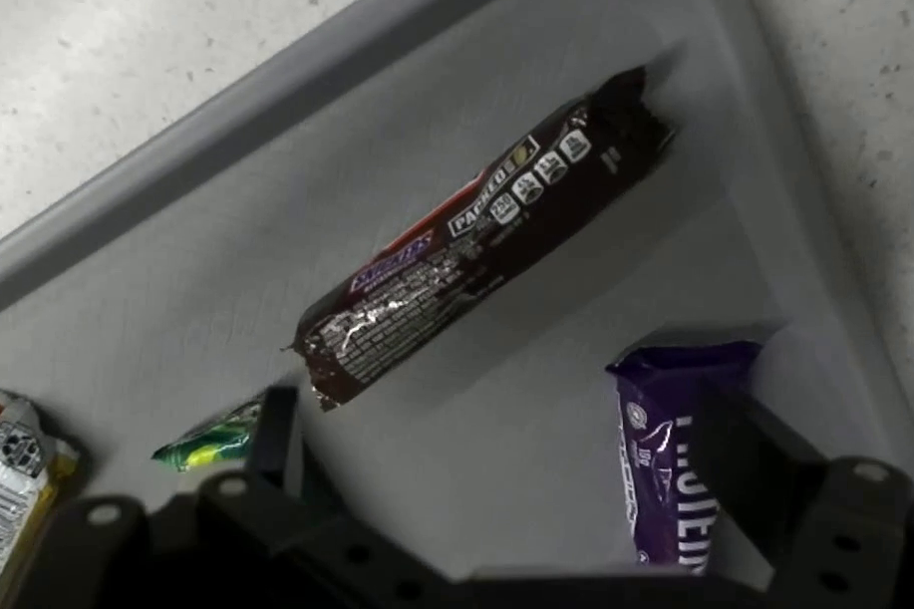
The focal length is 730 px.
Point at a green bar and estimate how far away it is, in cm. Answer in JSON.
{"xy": [213, 439], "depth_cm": 26.6}
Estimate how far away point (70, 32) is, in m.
0.23
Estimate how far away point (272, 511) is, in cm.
10.5
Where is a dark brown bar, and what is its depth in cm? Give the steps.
Pixel: (471, 238)
Edge pixels: (311, 375), (646, 107)
Span in the image = √((646 - 311)² + (375 - 107)²) = 429 px
Physical span ≈ 13.1 cm
Distance = focal length × physical span / span in the image = 730 × 13.1 / 429 = 22.3 cm
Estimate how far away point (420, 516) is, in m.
0.29
